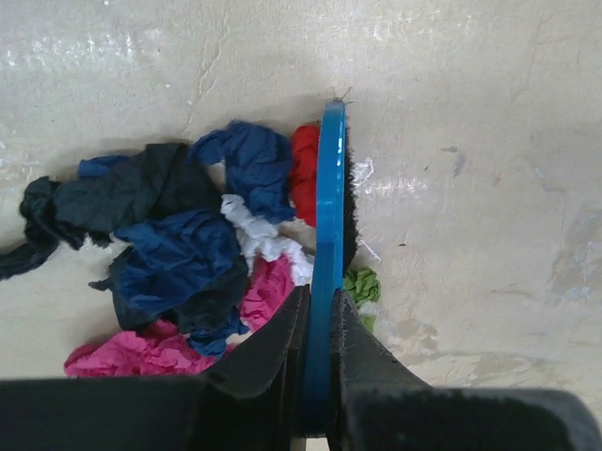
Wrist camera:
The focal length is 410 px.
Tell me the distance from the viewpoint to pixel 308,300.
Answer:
approximately 12.7 centimeters
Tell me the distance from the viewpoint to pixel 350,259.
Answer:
approximately 25.3 centimeters
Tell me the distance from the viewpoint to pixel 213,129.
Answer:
approximately 21.6 centimeters
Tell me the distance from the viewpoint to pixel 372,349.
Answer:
approximately 8.7 centimeters
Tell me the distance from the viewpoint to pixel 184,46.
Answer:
approximately 19.9 centimeters
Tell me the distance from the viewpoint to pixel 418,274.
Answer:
approximately 26.3 centimeters
